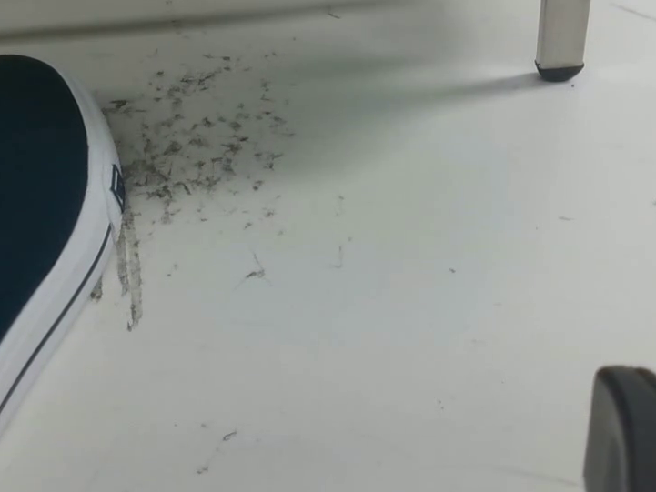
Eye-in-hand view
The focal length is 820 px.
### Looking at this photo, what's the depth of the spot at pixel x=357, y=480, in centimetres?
24.4 cm

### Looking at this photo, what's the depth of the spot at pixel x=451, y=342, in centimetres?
27.6 cm

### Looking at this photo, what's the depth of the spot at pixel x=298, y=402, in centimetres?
26.5 cm

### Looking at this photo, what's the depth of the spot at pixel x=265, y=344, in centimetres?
28.5 cm

